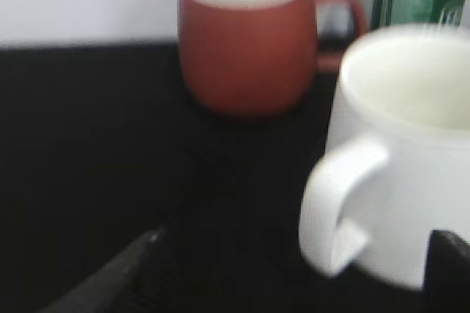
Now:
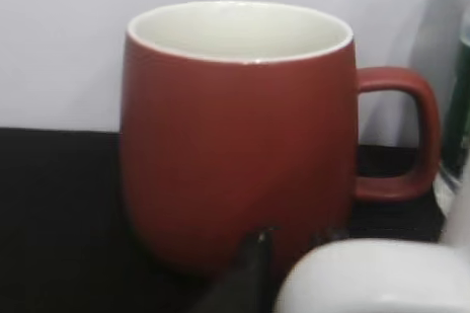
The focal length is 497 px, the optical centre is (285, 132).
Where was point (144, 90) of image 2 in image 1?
[196, 18]
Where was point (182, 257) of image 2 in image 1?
[225, 109]
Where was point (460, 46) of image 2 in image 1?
out of view
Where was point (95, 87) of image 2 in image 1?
[135, 9]
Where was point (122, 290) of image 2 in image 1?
[193, 129]
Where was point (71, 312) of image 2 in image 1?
[171, 141]
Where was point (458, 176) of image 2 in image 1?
hidden
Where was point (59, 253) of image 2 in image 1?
[151, 115]
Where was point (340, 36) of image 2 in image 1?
out of view
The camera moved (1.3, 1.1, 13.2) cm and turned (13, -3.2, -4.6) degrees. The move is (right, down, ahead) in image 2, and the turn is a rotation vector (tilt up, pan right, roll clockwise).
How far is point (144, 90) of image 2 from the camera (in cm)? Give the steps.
In image 1: (196, 18)
Lens distortion: small
Corrected for the turn = (196, 18) rotated by (-13, 3.2, 4.6) degrees = (231, 128)
Shift in x = 231 - 144 = 87 px
Pixels from centre = 231 - 285 = -54 px
Depth = (focal length · move right - pixels from centre · move ahead) / shift = (497 · 1.3 - (-54) · 13.2) / 87 = (646.1 - (-712.8)) / 87 = 1358.9 / 87 = 15.6 cm
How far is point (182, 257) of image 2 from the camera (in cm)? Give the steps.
In image 1: (225, 109)
Lens distortion: small
Corrected for the turn = (225, 109) rotated by (-13, 3.2, 4.6) degrees = (250, 219)
Shift in x = 250 - 182 = 68 px
Pixels from centre = 250 - 285 = -35 px
Depth = (focal length · move right - pixels from centre · move ahead) / shift = (497 · 1.3 - (-35) · 13.2) / 68 = (646.1 - (-462)) / 68 = 1108.1 / 68 = 16.3 cm
